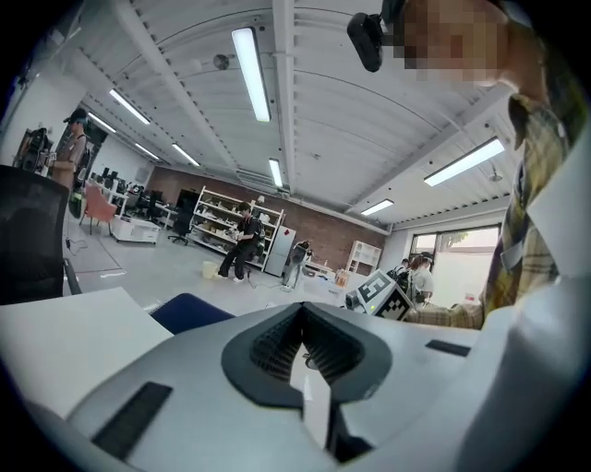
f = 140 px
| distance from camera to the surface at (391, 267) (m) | 3.91 |
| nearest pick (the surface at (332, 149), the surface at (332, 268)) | surface at (332, 149) |
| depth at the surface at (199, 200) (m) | 3.97 |
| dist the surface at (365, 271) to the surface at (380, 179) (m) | 3.25 |
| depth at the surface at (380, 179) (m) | 2.50 |
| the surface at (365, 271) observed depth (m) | 4.54 |
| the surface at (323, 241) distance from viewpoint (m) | 4.63 |
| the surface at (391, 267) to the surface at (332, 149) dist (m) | 3.88 |
